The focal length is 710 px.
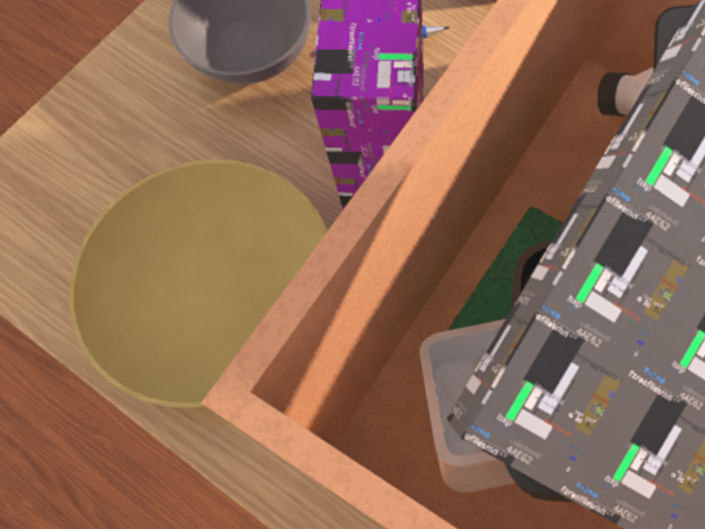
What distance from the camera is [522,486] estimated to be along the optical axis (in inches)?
13.45

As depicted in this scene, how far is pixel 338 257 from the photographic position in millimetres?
296

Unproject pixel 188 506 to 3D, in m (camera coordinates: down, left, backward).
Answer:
(0.447, 0.299, -1.357)

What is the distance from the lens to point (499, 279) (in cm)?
47.2

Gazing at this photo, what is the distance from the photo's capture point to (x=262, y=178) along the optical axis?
0.527m

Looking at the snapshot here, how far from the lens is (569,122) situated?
21.66 inches

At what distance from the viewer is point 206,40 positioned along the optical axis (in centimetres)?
60.4

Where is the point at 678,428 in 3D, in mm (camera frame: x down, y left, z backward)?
(67, -132, -274)

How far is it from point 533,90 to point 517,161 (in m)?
0.096

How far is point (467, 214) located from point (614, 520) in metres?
0.241

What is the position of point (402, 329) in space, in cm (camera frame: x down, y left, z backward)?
(4.5, -3.5, -48.5)

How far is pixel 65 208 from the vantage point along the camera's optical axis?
0.572 meters

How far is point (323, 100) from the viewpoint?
40.2 centimetres

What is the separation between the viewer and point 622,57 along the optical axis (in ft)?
1.779
